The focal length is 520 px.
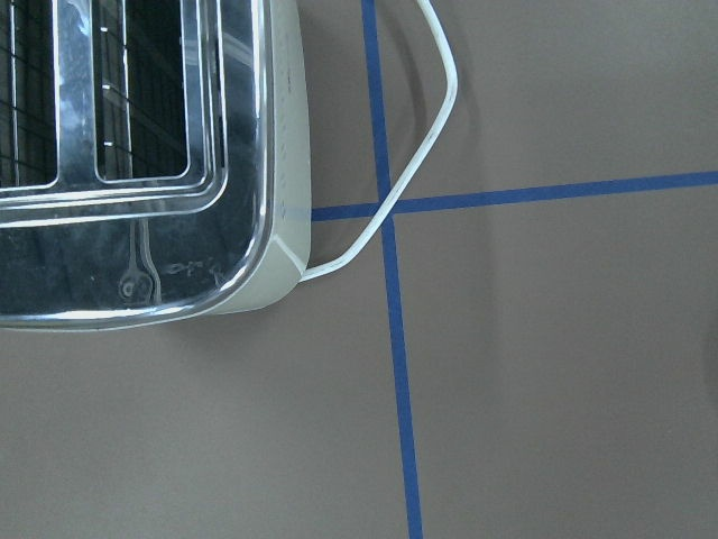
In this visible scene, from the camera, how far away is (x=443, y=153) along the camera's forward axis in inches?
15.33

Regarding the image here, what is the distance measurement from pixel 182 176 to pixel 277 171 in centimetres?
3.9

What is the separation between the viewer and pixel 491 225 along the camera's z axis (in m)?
0.39

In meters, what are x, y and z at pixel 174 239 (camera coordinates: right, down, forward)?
(-0.072, -0.013, 0.204)

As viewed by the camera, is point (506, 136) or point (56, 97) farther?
point (506, 136)

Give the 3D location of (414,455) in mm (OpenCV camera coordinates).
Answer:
(41, 134, 381)

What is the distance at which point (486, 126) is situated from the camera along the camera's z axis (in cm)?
38.9

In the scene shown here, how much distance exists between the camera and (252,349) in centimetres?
38.7

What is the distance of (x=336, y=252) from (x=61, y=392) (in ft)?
0.76

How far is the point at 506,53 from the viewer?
391mm

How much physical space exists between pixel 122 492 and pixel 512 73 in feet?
1.40

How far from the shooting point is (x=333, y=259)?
38.7 cm

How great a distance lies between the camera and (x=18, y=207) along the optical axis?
20.5 cm

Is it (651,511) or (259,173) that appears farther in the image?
(651,511)

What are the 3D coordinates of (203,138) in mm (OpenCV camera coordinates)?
(-62, -53, 208)

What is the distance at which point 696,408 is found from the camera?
0.38 metres

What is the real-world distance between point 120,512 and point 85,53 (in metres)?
0.33

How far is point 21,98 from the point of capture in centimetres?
24.6

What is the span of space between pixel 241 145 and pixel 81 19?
3.30 inches

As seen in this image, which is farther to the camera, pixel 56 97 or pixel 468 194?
pixel 468 194

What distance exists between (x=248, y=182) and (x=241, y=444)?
24.4 cm
